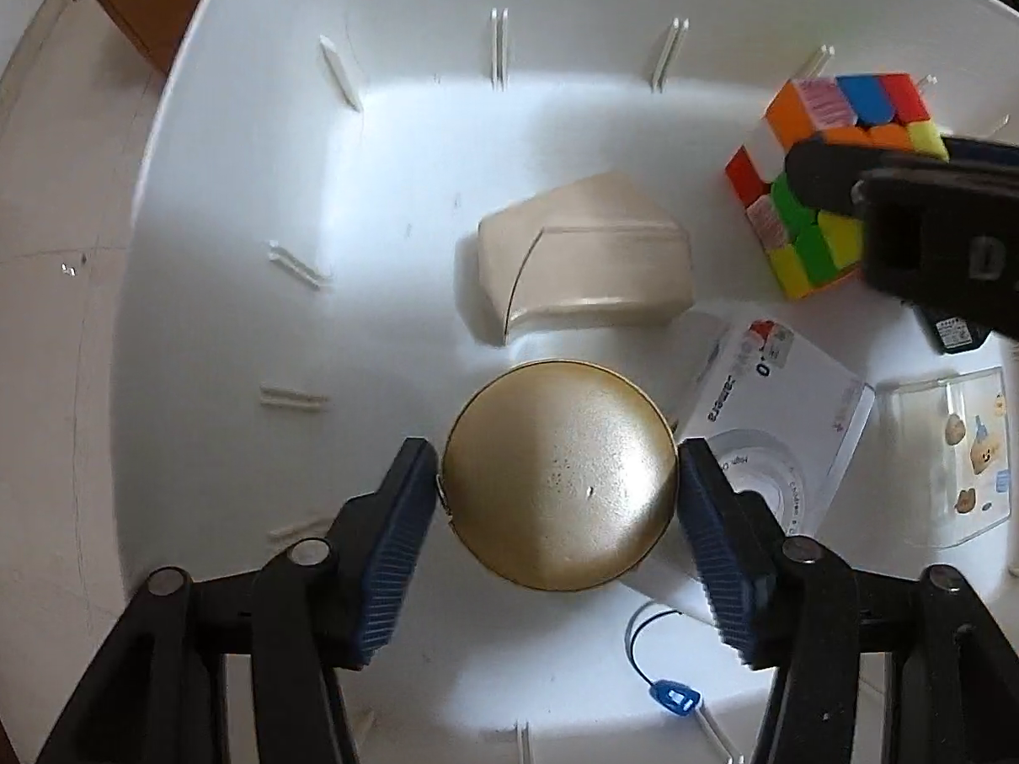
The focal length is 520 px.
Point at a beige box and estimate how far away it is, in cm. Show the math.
Pixel: (592, 253)
Opposite edges: (476, 264), (689, 242)
Apparent size = √((689 − 476)² + (264 − 242)²) = 214 px
Real size ≈ 5.8 cm
Distance from the camera = focal length × real size / apparent size = 520 × 5.8 / 214 = 14.1 cm
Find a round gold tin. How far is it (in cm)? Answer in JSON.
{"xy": [560, 483], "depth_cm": 10.1}
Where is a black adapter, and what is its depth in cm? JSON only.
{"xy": [952, 335], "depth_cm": 15.3}
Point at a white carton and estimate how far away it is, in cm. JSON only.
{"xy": [776, 394], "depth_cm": 13.5}
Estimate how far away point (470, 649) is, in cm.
13.1
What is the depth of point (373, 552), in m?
0.074
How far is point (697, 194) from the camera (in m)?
0.167
